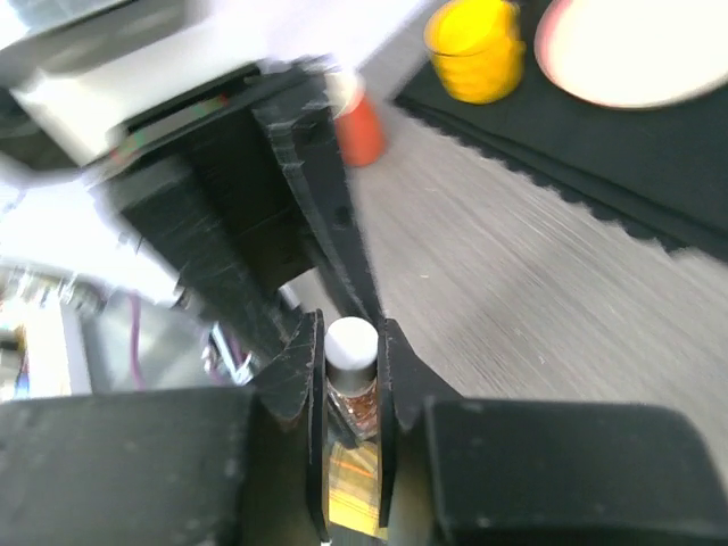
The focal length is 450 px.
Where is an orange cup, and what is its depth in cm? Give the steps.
Pixel: (360, 135)
Endpoints: (344, 72), (367, 164)
Apparent span = sqrt((367 - 344)^2 + (164 - 72)^2) = 95 px
True span ≈ 11.5 cm
Distance = focal length * true span / apparent span = 450 * 11.5 / 95 = 54.5 cm
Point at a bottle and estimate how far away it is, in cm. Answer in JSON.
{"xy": [353, 338], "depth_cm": 11.8}
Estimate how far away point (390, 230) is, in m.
0.544
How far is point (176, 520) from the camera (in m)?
0.030
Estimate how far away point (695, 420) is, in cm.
34.9
